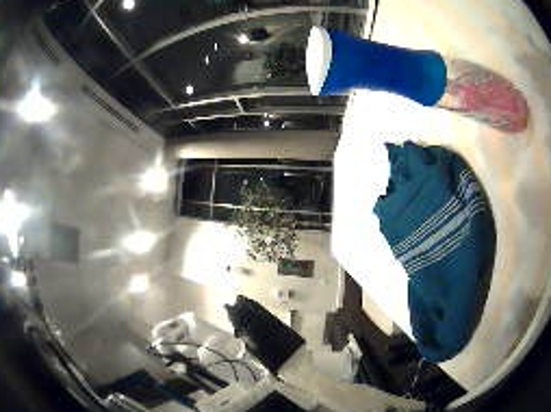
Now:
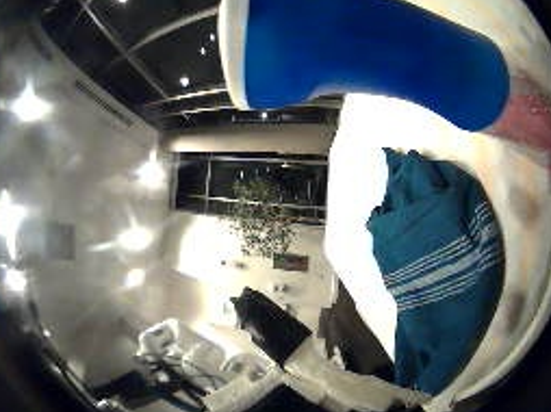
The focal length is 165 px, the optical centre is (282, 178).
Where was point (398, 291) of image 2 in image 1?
[406, 258]
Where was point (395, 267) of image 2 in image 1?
[402, 238]
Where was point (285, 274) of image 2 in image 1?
[290, 279]
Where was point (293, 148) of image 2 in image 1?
[297, 155]
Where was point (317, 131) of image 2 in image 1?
[320, 137]
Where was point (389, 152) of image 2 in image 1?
[391, 147]
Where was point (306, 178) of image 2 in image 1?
[310, 184]
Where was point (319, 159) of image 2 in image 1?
[323, 165]
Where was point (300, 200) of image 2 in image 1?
[304, 207]
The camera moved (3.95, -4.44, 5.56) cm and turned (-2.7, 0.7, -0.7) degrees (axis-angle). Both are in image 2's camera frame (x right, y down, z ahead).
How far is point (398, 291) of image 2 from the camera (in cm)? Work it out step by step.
Match in image 1: (406, 258)
Lens distortion: too large to triangulate
Depth ≈ 19.7 cm
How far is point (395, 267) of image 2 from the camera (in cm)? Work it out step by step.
Match in image 1: (402, 238)
Lens distortion: too large to triangulate
Depth ≈ 22.4 cm
